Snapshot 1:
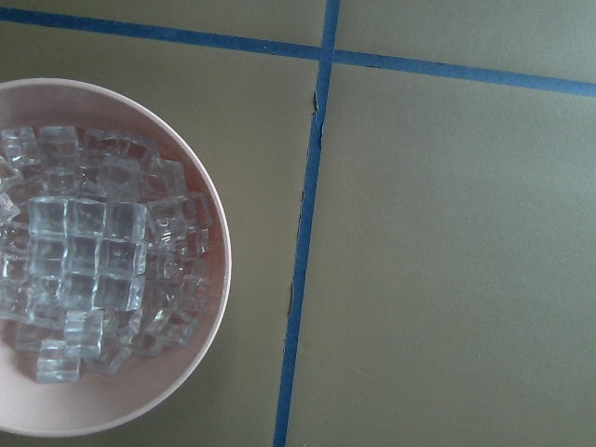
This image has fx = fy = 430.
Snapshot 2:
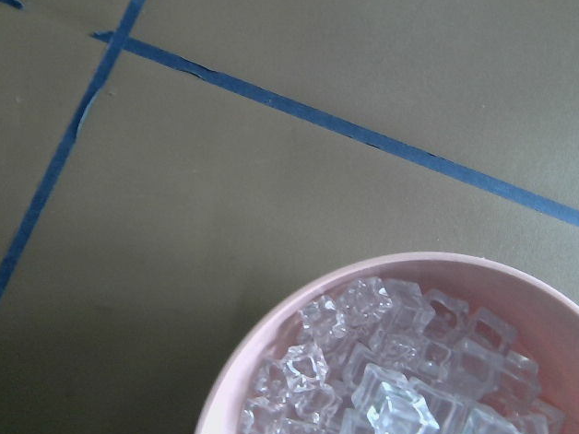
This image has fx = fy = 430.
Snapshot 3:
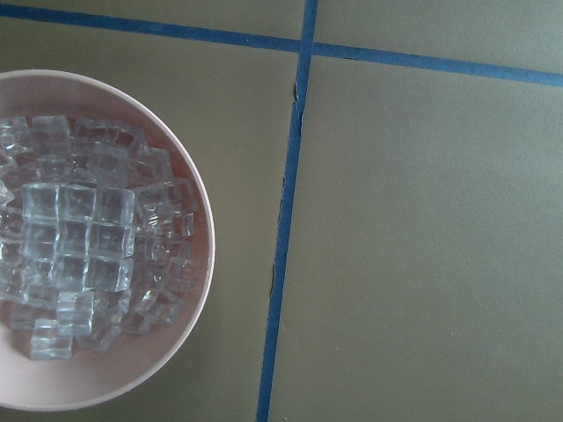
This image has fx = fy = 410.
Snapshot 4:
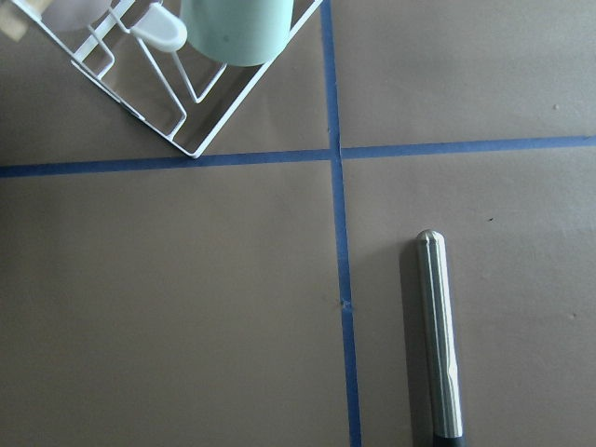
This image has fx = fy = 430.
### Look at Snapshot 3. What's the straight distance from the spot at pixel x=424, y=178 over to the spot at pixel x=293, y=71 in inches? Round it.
Best guess: 5 inches.

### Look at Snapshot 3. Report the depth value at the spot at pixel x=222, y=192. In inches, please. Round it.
Roughly 13 inches.

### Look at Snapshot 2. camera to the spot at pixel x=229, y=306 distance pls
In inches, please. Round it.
Its depth is about 11 inches.

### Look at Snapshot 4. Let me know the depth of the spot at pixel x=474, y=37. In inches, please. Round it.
The depth is 16 inches.

